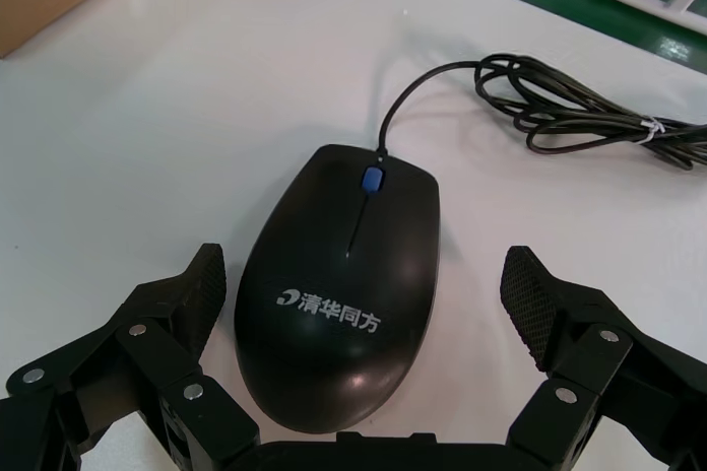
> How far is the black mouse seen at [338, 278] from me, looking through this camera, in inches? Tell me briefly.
In camera coordinates, the black mouse seen at [338, 278] has a depth of 5.4 inches.
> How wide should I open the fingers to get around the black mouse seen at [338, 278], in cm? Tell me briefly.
The span of the black mouse seen at [338, 278] from edge to edge is 6.2 centimeters.
